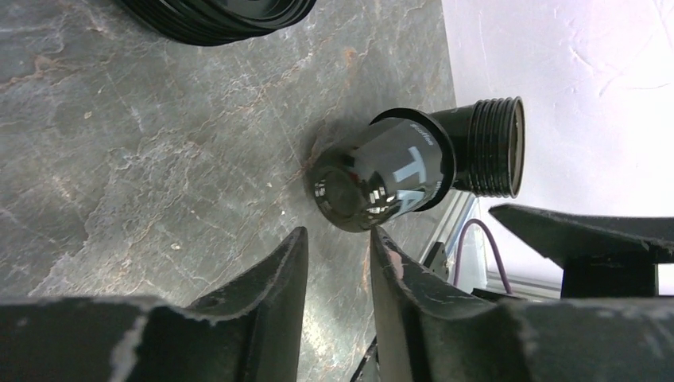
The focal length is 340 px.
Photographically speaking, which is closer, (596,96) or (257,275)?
(257,275)

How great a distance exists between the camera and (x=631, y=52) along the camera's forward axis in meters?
0.432

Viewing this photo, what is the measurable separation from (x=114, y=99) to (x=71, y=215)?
54mm

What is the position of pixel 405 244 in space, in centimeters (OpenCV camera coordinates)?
(7.6, 6.4, 41.6)

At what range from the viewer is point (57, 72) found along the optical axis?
0.138 meters

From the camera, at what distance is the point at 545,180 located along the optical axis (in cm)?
58.3

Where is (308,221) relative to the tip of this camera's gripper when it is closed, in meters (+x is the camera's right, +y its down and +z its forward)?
(-0.024, 0.004, 0.119)

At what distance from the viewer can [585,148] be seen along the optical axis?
522mm

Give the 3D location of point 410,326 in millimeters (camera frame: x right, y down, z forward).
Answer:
(13, 26, 66)

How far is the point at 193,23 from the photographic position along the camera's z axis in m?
0.148

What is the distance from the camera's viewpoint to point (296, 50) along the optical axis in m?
0.248

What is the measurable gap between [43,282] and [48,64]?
0.287ft

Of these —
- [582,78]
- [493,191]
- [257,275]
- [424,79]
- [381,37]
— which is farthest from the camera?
[582,78]

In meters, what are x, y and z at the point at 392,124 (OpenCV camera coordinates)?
(0.036, -0.049, 0.251)

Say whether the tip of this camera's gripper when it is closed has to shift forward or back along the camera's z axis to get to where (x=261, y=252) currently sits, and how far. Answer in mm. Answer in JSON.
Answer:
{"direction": "forward", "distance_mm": 82}

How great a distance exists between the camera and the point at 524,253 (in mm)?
675

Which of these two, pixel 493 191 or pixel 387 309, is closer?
pixel 387 309

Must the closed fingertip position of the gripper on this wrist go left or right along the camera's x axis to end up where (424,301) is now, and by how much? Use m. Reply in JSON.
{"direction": "right", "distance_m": 0.020}

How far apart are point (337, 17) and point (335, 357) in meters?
0.295

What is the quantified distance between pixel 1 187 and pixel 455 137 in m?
0.282

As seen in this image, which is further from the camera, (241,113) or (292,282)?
(241,113)

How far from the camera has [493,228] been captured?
683 mm

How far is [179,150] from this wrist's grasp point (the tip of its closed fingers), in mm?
99

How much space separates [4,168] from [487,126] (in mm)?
292

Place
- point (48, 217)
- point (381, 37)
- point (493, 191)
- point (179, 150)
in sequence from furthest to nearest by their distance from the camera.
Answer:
point (381, 37) > point (493, 191) > point (179, 150) > point (48, 217)

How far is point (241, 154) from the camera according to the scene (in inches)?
8.40

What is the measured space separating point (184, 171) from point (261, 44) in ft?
0.321
